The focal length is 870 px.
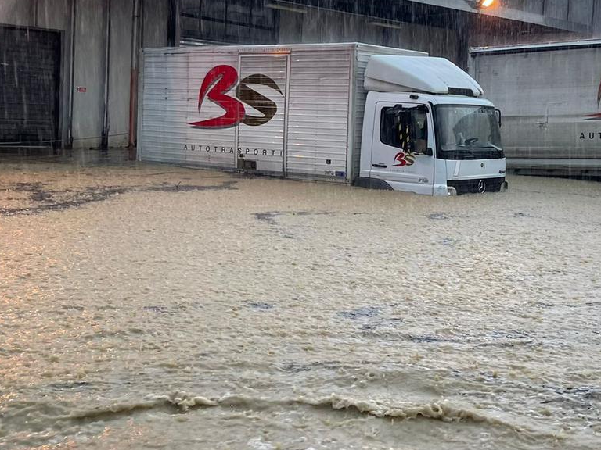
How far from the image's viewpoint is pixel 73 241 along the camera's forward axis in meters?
8.07

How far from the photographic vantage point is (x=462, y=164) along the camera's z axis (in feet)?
45.1

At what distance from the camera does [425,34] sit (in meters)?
30.0

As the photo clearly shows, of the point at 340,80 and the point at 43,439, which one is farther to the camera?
the point at 340,80

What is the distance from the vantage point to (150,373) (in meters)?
4.33

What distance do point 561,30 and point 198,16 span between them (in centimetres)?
1374

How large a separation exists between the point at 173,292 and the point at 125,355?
4.93ft

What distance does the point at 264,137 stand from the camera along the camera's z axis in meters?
16.0

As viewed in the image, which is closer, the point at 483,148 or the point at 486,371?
the point at 486,371

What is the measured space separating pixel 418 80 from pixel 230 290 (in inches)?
331

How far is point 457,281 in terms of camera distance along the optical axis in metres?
6.97

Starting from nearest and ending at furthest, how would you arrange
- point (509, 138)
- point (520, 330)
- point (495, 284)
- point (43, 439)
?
1. point (43, 439)
2. point (520, 330)
3. point (495, 284)
4. point (509, 138)

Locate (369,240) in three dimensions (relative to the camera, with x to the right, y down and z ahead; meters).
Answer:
(0.71, 0.15, 8.98)

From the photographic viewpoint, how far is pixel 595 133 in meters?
17.4

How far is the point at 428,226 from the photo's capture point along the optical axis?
33.4 feet

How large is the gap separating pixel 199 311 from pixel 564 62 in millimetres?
14239

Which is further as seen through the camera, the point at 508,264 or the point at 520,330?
the point at 508,264

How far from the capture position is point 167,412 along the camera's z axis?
3843mm

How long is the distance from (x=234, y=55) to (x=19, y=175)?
4.53 m

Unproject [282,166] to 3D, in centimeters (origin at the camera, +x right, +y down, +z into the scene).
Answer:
(-33, -108, 1576)

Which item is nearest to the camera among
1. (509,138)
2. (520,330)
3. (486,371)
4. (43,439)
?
(43,439)

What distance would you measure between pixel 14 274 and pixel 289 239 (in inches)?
120

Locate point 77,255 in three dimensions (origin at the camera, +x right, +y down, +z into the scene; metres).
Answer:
(-1.87, 0.25, 7.37)
